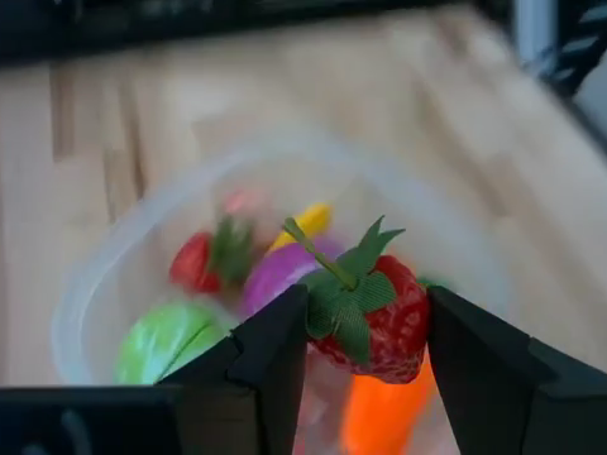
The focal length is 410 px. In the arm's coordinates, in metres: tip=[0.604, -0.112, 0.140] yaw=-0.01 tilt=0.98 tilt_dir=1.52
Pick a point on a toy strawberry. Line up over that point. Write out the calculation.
Toy strawberry: at (368, 302)
Going straight down, the gripper lands at: (366, 303)
Gap right in the picture ≈ -0.001 m
Gap up in the picture ≈ -0.006 m
Picture right, in the arm's axes = (cos(yaw), sin(yaw)) = (cos(-0.01), sin(-0.01)) = (1.000, -0.010)
Picture up, in the arm's axes = (-sin(yaw), cos(yaw)) = (0.010, 1.000)
Move = gap right × picture right + gap up × picture up = -0.001 × (1.000, -0.010) + (-0.006) × (0.010, 1.000) = (-0.001, -0.006) m
Target = tip + move = (0.604, -0.112) + (-0.001, -0.006) = (0.603, -0.118) m
Length of the move = √((-0.001)² + (-0.006)²) = 0.006 m
Lined up to begin with (within 0.02 m)? 0.006 < 0.02, so yes
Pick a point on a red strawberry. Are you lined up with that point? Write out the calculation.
Red strawberry: at (214, 259)
Going straight down, the gripper lands at: (366, 303)
Gap right in the picture ≈ -0.065 m
Gap up in the picture ≈ 0.063 m
Picture right, in the arm's axes = (cos(yaw), sin(yaw)) = (cos(-0.01), sin(-0.01)) = (1.000, -0.010)
Picture up, in the arm's axes = (-sin(yaw), cos(yaw)) = (0.010, 1.000)
Move = gap right × picture right + gap up × picture up = -0.065 × (1.000, -0.010) + 0.063 × (0.010, 1.000) = (-0.064, 0.064) m
Target = tip + move = (0.604, -0.112) + (-0.064, 0.064) = (0.540, -0.048) m
Length of the move = √((-0.064)² + 0.064²) = 0.091 m
Lined up (within 0.02 m)? 0.091 ≥ 0.02, so no
